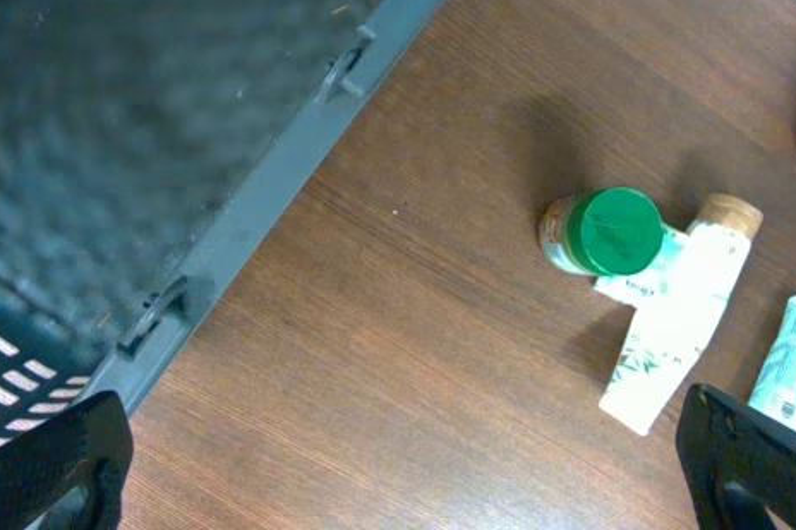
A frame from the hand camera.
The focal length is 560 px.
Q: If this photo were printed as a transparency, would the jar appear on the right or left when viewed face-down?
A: left
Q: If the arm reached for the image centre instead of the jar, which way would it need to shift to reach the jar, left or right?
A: right
